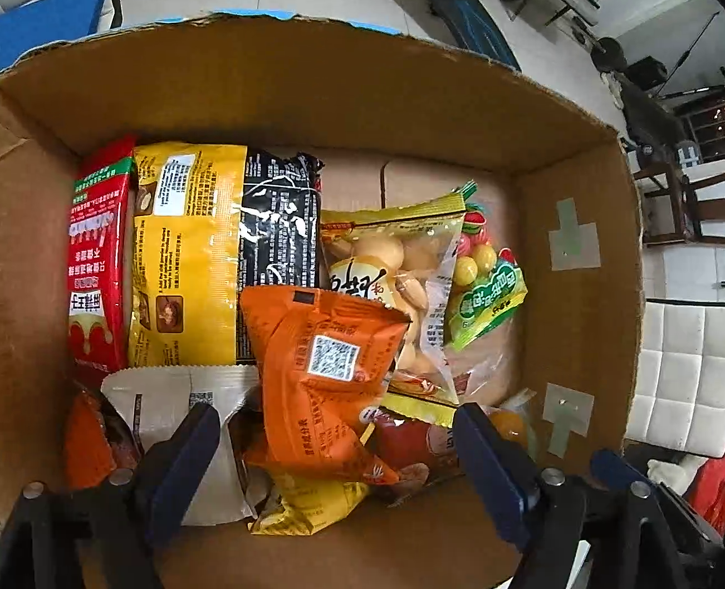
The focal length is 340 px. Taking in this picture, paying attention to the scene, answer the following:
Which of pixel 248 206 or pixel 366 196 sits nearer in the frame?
pixel 248 206

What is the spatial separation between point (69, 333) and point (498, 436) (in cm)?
21.6

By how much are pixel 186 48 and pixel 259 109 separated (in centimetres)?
5.8

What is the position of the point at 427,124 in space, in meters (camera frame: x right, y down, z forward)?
(0.038, -0.095, 0.173)

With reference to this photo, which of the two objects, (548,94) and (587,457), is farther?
(587,457)

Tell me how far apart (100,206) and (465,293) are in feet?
0.693

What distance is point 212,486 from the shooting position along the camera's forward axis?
0.452ft

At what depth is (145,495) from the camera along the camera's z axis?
0.191 feet

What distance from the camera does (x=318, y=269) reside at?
168 mm

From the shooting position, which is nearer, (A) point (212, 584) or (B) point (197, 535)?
(A) point (212, 584)

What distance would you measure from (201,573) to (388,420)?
0.137m

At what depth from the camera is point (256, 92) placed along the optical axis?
0.131 m

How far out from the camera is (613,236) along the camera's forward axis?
0.171m

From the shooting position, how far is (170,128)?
0.147m

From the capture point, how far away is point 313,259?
0.167 meters

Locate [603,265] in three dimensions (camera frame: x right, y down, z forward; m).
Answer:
(0.156, -0.020, 0.180)

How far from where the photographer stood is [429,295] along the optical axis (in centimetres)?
17.7
